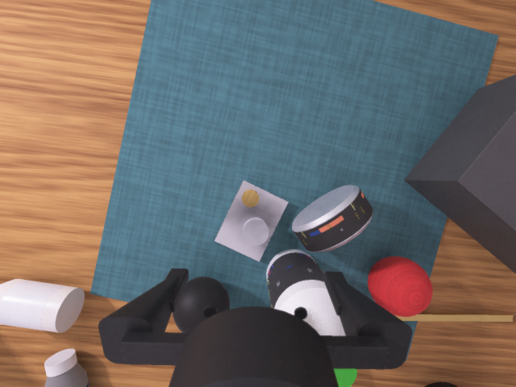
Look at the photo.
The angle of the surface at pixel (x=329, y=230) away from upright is 70°.
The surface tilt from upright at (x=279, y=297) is 0°.
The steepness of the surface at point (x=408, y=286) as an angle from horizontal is 25°.
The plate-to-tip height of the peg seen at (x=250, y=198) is 0.8 inches.
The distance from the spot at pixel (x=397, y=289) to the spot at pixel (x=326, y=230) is 4.4 inches.
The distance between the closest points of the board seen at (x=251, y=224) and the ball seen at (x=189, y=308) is 1.6 inches.
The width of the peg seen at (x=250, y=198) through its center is 0.8 inches.
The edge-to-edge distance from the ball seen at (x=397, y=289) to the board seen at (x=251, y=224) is 4.9 inches.
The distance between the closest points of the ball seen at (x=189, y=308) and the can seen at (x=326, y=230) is 4.1 inches.
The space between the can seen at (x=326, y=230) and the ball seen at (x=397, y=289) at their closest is 2.6 inches.
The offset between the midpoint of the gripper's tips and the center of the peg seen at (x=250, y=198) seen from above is 1.3 inches.
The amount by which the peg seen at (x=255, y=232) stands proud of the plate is 0.6 inches.
